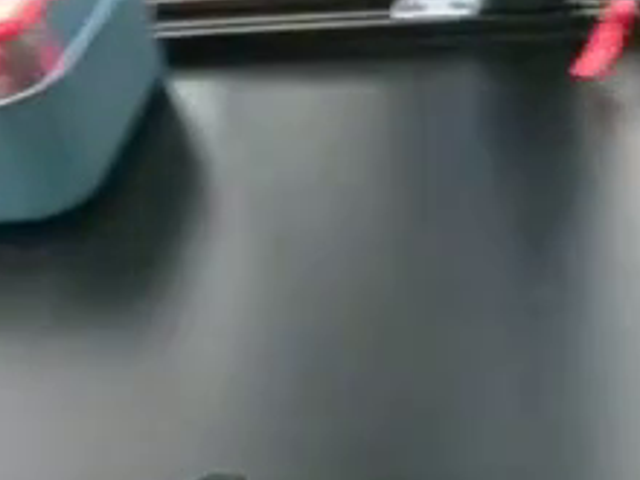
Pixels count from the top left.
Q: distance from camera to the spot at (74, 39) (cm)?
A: 65.0
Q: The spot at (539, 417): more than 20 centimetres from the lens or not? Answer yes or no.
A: Yes
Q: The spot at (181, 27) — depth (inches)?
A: 26.0
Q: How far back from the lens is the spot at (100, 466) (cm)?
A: 37.8
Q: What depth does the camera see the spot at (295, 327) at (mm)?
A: 420
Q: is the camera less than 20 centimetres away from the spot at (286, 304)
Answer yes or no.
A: No
